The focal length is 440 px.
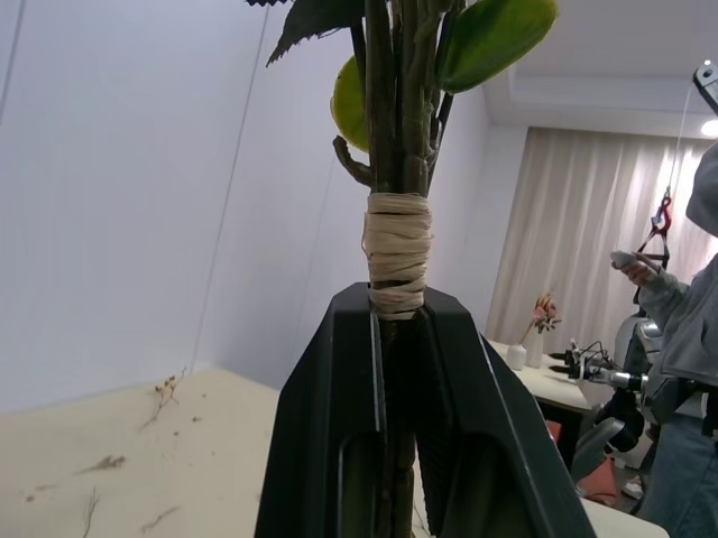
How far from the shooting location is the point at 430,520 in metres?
0.07

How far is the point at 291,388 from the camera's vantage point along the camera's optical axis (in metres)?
0.07

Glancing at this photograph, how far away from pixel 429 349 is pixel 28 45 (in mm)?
597

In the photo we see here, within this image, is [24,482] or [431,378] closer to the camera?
[431,378]

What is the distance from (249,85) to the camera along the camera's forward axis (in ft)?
2.54

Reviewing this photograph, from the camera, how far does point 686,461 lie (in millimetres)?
982

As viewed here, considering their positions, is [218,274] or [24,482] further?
[218,274]

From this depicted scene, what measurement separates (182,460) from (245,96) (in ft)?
1.91

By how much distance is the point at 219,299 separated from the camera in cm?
82.7

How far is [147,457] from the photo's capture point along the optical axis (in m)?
0.50

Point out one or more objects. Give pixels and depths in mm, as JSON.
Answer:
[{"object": "raffia binding", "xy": [397, 252], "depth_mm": 78}, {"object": "person", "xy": [684, 335], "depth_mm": 1027}]

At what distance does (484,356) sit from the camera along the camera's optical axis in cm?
6.8

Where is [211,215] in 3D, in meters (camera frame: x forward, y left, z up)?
(0.765, 0.250, 0.095)

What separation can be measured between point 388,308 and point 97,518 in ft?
1.46

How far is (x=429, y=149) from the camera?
8.2 centimetres

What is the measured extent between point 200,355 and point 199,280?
0.480 ft

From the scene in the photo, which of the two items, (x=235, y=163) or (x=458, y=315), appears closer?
(x=458, y=315)

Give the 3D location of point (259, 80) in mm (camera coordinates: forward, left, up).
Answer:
(788, 174, 340)
